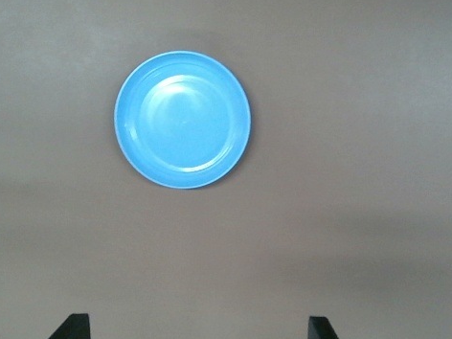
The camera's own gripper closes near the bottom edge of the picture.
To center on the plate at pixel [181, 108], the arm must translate left.
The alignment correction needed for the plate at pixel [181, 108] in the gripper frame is 5.5 centimeters to the left and 13.4 centimeters up.
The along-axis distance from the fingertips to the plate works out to 41.5 centimeters.
